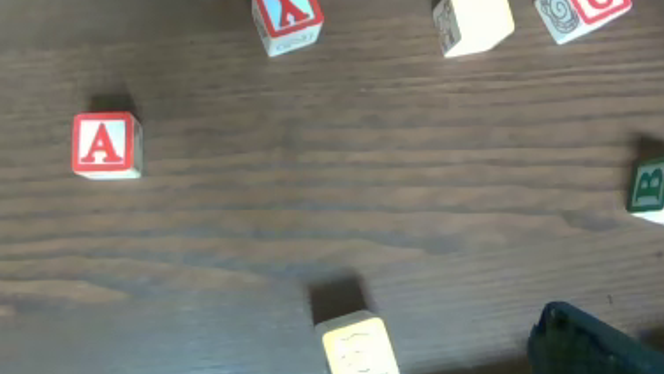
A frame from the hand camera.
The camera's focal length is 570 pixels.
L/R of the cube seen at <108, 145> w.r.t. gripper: left
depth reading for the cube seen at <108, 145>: 289 mm
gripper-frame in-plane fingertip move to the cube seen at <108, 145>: left: 71 mm, down: 60 mm
